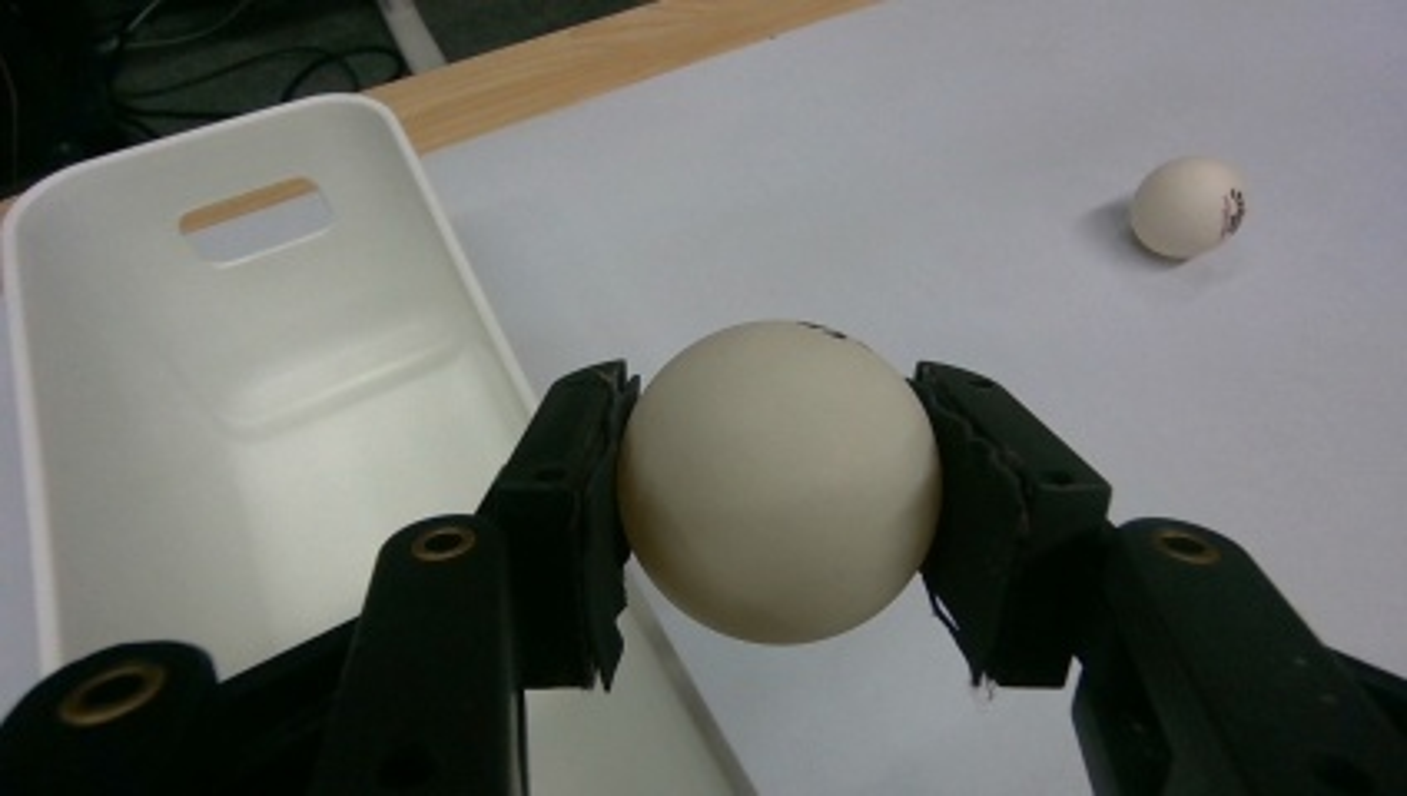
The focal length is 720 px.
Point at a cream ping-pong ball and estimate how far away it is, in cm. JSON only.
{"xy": [778, 485], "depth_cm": 7.6}
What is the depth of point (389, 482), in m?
0.243
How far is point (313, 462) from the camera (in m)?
0.247
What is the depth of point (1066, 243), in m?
0.308
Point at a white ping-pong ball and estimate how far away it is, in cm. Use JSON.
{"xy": [1189, 200], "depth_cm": 27.7}
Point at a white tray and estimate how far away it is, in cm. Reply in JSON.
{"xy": [277, 399], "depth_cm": 25.7}
